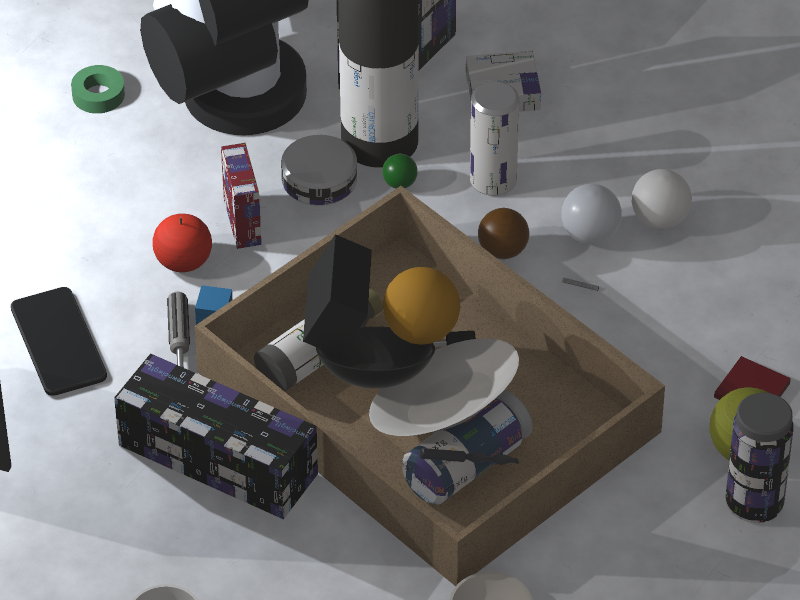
If you measured straight from the ball near (503, 233) to the spot at pixel (287, 403) with a ruler, what would you get? Answer in a sentence.
A straight line from the ball near (503, 233) to the spot at pixel (287, 403) would be 0.35 metres long.
Let me know the depth of the ball near (503, 233). Answer in a sentence.
The z-distance from the camera to the ball near (503, 233) is 3.81 metres.
How far apart are the jar near (468, 437) and the spot at pixel (68, 134) in real space, point to point? Answer in a sentence.
The 3D distance between the jar near (468, 437) and the spot at pixel (68, 134) comes to 0.68 metres.
Estimate how far the spot at pixel (514, 350) lies from the spot at pixel (233, 348) in the physical scene. Answer in a sentence.
The segment joining the spot at pixel (233, 348) and the spot at pixel (514, 350) has a length of 0.32 metres.
Guess how far the spot at pixel (514, 350) is from the lens. Answer in a sentence.
From where the picture was taken, the spot at pixel (514, 350) is about 3.65 metres away.
Please report the distance between the lens and the spot at pixel (68, 134). Answer in a sentence.
The estimated depth of the spot at pixel (68, 134) from the camera is 3.99 metres.
Give the 3D distance separating the spot at pixel (172, 198) and the spot at pixel (351, 141). Answer in a sentence.
The spot at pixel (172, 198) and the spot at pixel (351, 141) sit about 0.21 metres from each other.
Could you estimate how far the jar near (468, 437) is from the camera? Answer in a sentence.
Seen from the camera, the jar near (468, 437) lies at a depth of 3.60 metres.
